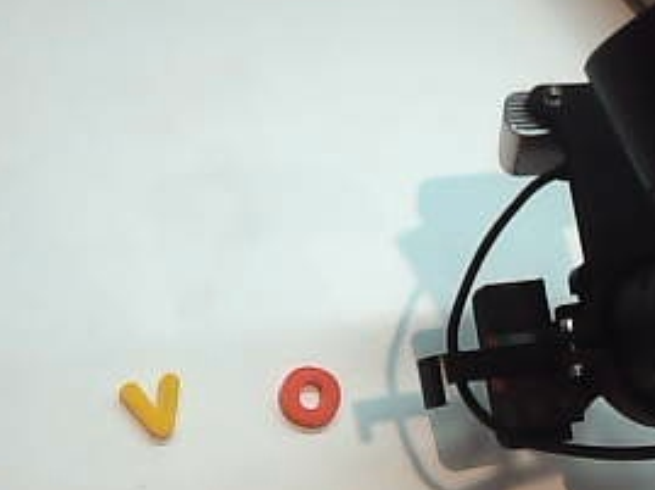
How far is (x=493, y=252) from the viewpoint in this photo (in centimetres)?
49.8

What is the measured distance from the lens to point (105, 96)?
0.492m

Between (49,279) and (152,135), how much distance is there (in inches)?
3.05

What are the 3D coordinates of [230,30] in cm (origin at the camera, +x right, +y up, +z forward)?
(-4.2, 9.4, 52.0)

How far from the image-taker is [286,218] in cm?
48.3

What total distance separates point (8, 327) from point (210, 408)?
79 millimetres

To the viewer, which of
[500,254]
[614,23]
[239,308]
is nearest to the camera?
[239,308]

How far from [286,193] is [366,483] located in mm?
131

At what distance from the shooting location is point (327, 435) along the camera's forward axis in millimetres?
443

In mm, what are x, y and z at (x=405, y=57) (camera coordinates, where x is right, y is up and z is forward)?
(37, 88, 535)

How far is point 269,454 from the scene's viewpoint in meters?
0.435

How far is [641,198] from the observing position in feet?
1.190

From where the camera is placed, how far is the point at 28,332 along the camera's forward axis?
439 mm

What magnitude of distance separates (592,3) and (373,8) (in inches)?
4.71

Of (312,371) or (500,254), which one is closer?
(312,371)

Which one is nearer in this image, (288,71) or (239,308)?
(239,308)

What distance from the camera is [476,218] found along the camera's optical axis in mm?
504

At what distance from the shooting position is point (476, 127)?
0.526 metres

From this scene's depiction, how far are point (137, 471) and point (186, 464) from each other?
0.018m

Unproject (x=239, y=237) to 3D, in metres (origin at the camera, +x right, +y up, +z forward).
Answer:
(-0.036, 0.003, 0.475)

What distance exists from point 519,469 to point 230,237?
0.508ft

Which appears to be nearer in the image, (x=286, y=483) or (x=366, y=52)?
(x=286, y=483)

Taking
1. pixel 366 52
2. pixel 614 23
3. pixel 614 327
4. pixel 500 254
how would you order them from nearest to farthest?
pixel 614 327 → pixel 500 254 → pixel 366 52 → pixel 614 23
